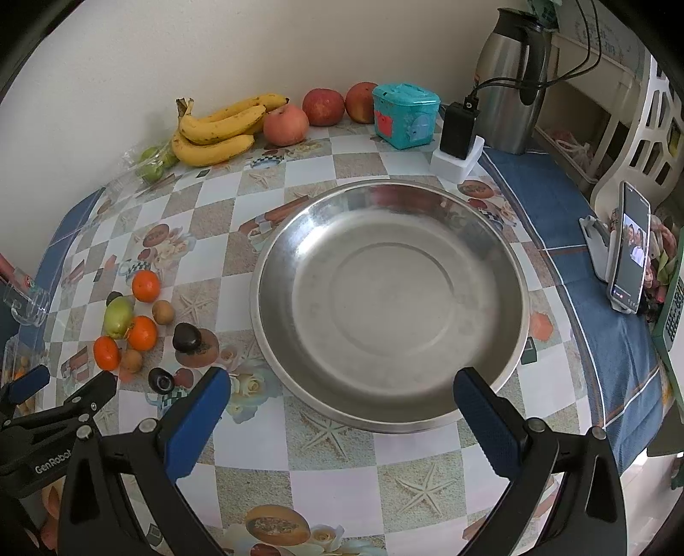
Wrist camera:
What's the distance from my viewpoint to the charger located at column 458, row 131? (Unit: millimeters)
249
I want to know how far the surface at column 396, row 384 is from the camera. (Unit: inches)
7.7
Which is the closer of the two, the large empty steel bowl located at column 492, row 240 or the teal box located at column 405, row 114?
large empty steel bowl
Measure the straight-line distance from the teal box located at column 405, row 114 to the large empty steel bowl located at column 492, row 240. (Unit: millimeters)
211
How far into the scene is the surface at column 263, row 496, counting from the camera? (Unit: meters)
0.157
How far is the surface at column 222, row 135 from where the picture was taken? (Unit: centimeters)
33.9
